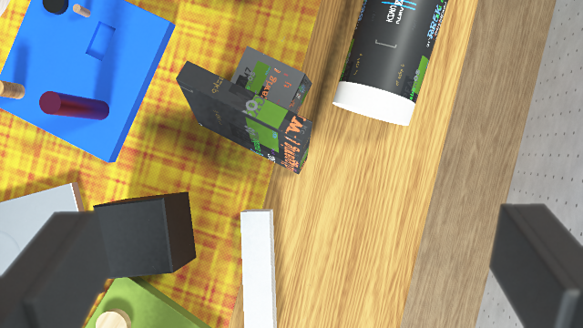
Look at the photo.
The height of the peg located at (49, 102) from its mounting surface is 2.5 in.
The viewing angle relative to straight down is 8°.
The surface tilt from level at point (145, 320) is 0°.
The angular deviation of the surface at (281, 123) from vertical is 72°.
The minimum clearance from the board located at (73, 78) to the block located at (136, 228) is 1.2 in.
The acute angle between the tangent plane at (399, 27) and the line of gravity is 87°.
